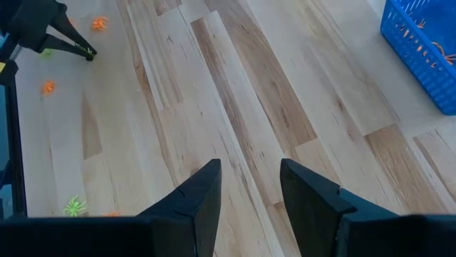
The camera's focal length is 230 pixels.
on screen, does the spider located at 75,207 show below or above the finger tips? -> below
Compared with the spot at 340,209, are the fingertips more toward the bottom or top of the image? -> top
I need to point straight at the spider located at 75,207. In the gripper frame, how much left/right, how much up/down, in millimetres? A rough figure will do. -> left: 224mm, down: 154mm
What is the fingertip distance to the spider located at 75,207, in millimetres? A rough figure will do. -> 315mm
